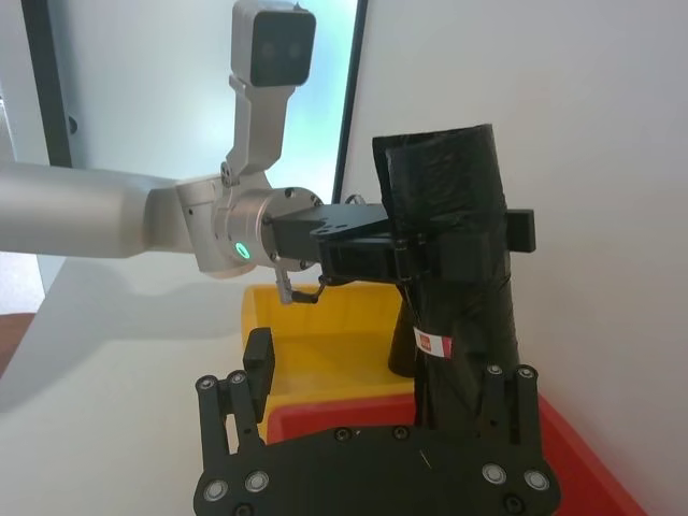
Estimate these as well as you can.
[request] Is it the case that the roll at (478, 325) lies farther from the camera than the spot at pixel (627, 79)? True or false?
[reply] False
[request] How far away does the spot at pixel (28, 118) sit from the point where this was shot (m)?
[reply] Its depth is about 0.887 meters.
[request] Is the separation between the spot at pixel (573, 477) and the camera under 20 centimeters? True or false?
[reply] False
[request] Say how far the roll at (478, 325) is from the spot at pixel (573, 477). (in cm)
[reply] roughly 22.5 centimeters
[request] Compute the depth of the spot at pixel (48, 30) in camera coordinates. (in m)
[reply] It's 0.826 meters away.
